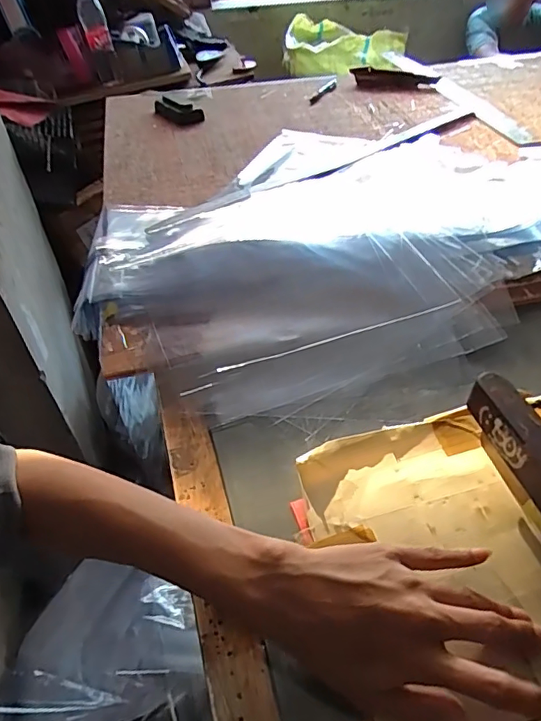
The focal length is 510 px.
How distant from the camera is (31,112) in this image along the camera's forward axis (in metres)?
1.076

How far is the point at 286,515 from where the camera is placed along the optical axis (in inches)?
14.04

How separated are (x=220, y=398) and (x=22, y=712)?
0.847 m

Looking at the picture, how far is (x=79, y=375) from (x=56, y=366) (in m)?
0.137

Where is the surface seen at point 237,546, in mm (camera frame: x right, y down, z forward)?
(-18, 106, 290)

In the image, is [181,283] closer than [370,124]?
Yes

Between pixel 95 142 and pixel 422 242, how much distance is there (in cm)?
117.0

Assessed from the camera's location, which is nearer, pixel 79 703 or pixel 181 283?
pixel 181 283

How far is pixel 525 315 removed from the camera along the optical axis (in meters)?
0.486

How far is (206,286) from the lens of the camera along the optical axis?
51.0 centimetres

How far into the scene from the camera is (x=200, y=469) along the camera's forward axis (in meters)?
0.386

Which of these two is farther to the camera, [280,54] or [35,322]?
[280,54]

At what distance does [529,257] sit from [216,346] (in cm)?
33.9

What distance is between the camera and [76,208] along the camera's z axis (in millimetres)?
1206

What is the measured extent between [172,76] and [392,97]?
669 millimetres

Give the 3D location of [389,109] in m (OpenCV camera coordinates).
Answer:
(0.208, -0.439, 0.873)

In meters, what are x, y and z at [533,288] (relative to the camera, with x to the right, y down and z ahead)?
(0.268, -0.073, 0.507)

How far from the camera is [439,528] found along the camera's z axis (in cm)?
34.2

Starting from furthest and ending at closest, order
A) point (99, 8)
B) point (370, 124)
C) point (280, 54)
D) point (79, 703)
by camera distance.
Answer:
point (280, 54) → point (99, 8) → point (79, 703) → point (370, 124)

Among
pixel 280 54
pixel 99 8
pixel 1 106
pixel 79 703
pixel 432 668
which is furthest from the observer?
pixel 280 54

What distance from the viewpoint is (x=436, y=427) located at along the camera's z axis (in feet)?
1.297

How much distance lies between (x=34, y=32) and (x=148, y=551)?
1.311 m

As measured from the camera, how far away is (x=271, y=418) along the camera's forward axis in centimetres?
41.2
